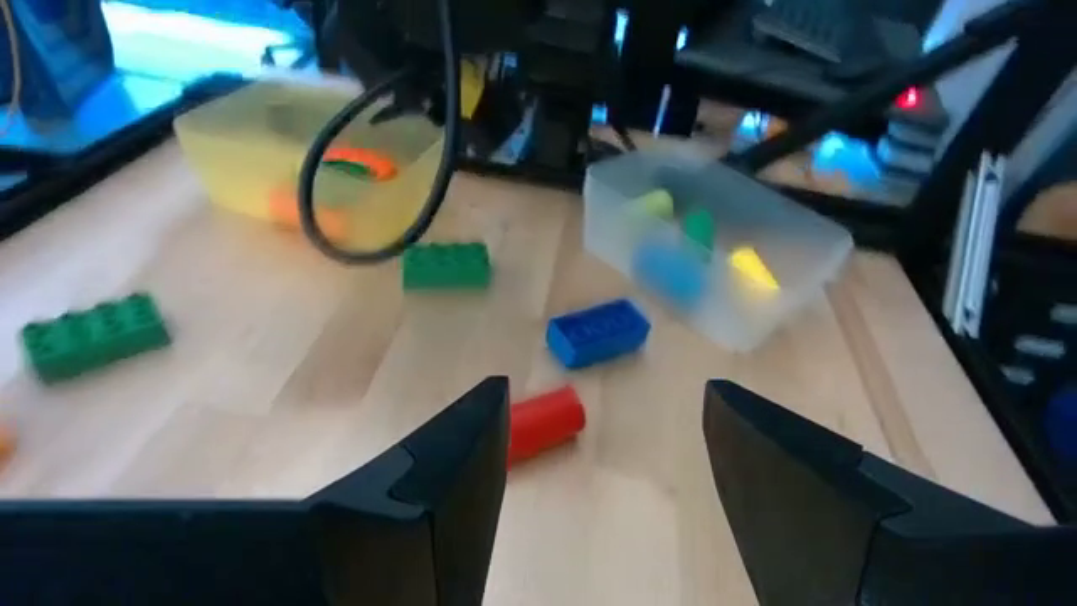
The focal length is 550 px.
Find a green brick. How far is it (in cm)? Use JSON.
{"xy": [448, 266], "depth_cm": 39.6}
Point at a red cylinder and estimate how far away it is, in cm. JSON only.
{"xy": [542, 419], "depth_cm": 29.4}
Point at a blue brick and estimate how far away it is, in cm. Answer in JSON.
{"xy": [599, 330], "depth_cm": 36.1}
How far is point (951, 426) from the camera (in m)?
0.368
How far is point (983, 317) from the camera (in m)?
0.442
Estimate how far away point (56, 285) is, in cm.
35.7
